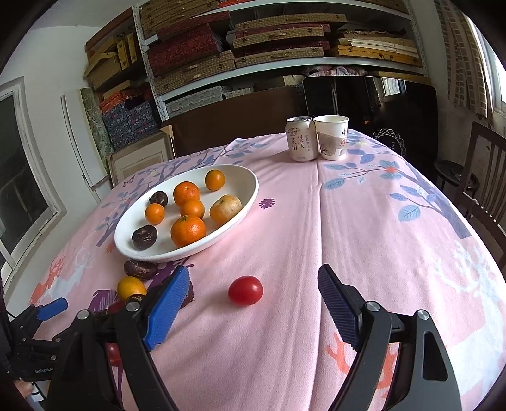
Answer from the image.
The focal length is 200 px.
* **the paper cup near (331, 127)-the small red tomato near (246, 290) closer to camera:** The small red tomato.
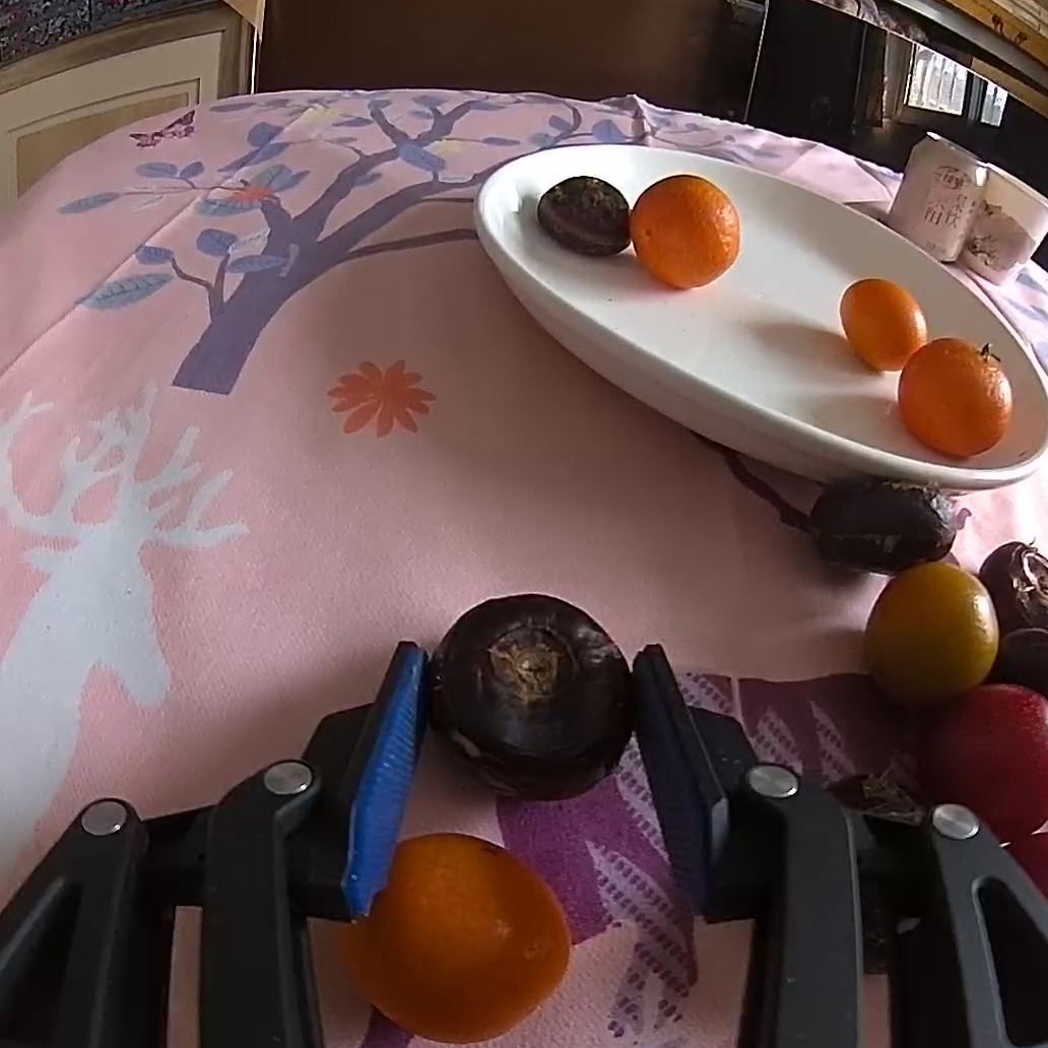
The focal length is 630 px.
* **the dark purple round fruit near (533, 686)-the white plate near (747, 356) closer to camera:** The dark purple round fruit.
